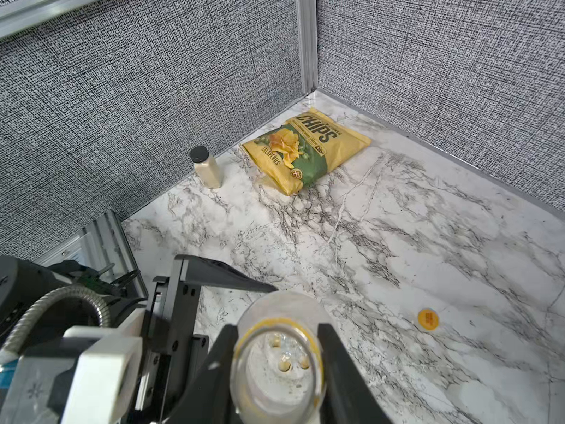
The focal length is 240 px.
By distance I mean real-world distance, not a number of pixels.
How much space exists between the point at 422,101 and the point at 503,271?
0.39 metres

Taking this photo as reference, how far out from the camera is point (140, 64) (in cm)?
51.9

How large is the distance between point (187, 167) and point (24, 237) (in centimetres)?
40.4

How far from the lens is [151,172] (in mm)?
671

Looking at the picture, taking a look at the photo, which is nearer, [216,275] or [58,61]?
[216,275]

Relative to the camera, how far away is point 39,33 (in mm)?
404

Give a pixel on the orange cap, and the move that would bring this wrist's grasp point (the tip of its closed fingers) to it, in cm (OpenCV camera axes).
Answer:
(428, 319), offset (24.3, 11.9, 30.2)

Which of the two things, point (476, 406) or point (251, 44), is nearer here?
point (476, 406)

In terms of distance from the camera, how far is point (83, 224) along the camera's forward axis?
24.84 inches

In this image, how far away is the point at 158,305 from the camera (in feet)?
0.66

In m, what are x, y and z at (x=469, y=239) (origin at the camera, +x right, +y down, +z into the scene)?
(0.361, 0.050, 0.459)

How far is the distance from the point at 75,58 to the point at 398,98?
73.5cm

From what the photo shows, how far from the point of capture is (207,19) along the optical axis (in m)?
0.55

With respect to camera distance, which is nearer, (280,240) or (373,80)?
(280,240)

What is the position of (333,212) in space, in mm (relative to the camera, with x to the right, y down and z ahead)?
(116, 0, 536)

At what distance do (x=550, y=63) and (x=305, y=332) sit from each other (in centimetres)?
60.2

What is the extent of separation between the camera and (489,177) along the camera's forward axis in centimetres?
52.4

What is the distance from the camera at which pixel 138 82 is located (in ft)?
1.76
